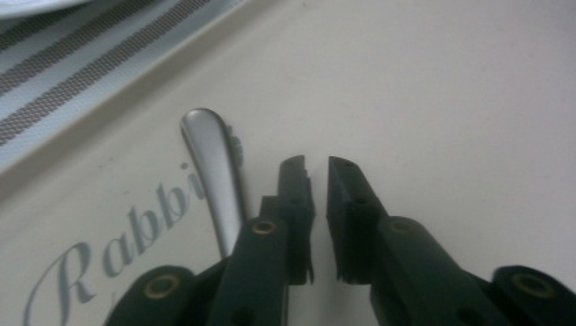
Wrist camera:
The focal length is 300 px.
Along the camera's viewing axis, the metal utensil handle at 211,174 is 0.122 m out.
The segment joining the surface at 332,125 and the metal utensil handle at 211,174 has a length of 0.058 m.
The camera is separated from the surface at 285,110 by 0.137 m.
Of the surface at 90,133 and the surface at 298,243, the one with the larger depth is the surface at 90,133.
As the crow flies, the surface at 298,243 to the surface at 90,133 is 0.104 m.
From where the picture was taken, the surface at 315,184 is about 0.119 m away.
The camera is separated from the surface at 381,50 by 0.153 m.
